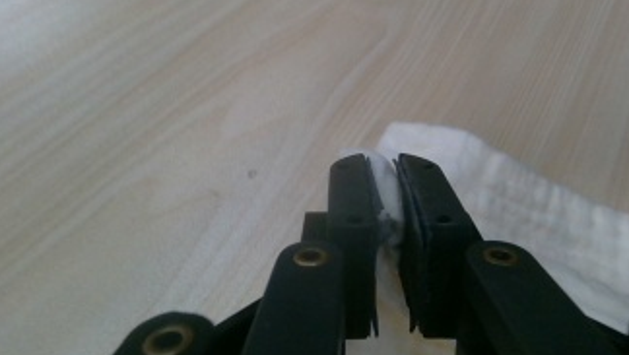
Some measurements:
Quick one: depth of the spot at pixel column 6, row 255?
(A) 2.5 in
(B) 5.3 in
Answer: B
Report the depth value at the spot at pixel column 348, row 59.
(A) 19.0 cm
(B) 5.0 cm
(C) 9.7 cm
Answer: A
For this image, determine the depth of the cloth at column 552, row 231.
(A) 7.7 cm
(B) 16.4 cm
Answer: B
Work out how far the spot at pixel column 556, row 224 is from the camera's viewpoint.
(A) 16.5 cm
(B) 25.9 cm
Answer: A
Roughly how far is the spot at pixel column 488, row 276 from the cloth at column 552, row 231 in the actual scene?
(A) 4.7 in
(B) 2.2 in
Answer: A
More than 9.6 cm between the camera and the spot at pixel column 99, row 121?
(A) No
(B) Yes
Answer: B
